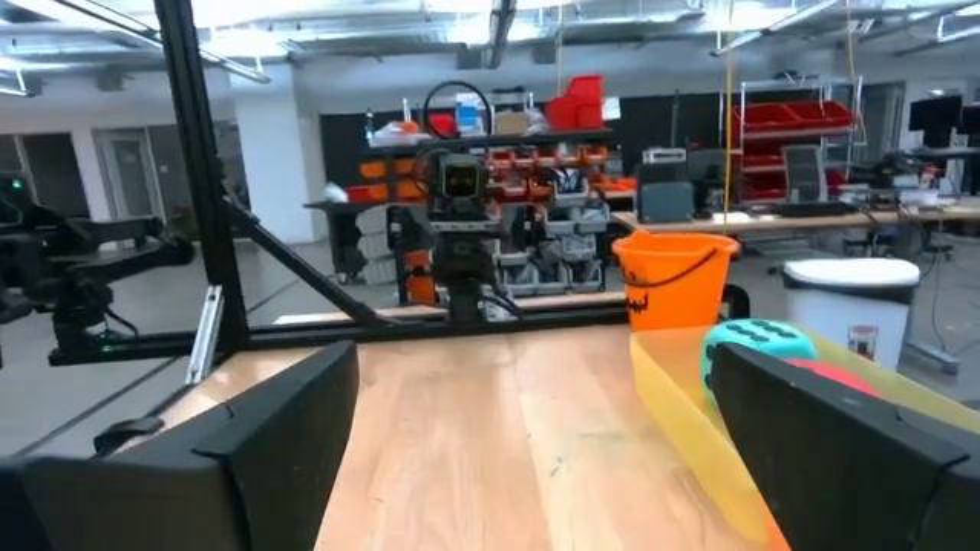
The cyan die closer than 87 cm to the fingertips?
Yes.
